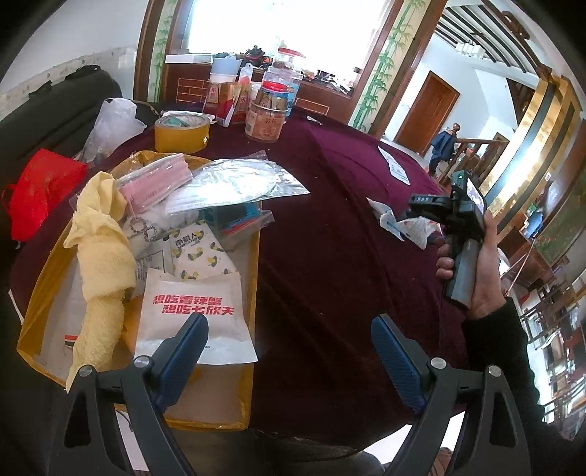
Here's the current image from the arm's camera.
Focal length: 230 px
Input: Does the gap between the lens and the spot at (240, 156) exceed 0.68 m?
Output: no
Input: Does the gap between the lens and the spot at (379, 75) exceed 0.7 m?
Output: yes
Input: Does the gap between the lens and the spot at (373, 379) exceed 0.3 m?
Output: no
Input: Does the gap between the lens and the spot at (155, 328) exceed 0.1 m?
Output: yes
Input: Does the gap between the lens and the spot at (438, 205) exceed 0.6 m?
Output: no
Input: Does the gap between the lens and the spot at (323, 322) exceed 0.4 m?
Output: no
